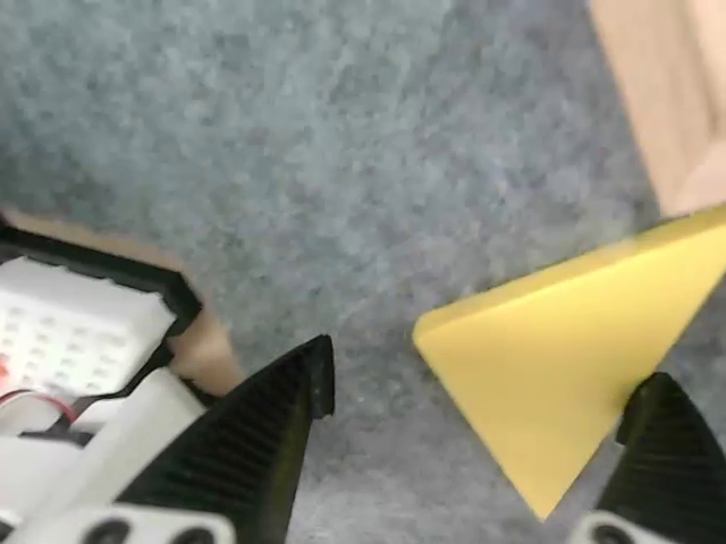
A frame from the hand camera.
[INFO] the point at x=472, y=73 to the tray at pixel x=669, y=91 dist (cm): 3
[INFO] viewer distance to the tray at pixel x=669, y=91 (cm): 9
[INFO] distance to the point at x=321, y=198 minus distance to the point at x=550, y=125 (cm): 2
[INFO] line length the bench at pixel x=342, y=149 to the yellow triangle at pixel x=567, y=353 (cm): 7
